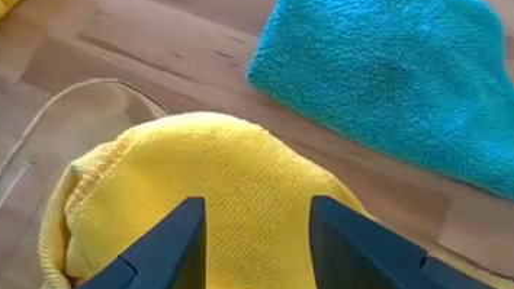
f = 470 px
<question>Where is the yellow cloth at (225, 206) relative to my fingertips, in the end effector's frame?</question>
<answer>0.3 inches to the left, 1.2 inches down and 2.3 inches forward.</answer>
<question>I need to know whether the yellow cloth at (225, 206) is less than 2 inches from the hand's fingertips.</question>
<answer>No.</answer>
